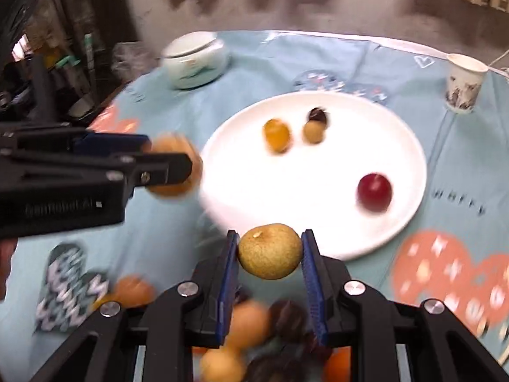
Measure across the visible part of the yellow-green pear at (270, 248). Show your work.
Actual size ≈ 2.4 cm
Endpoints: (270, 224), (270, 280)
Size in pixels = 280 - 224 = 56 px
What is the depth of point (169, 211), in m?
0.303
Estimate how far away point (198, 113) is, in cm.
42.5
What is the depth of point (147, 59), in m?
1.000
